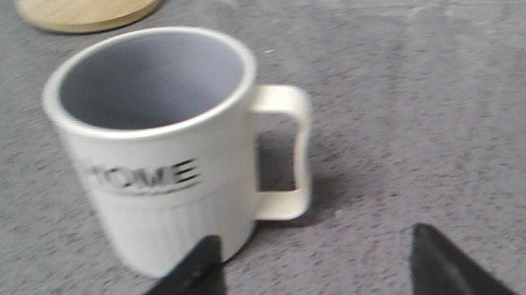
the cup lateral displacement from the jaws (cm; use signs: + is right)	-5.3
the cup along-axis offset from the gripper tips (cm)	5.5
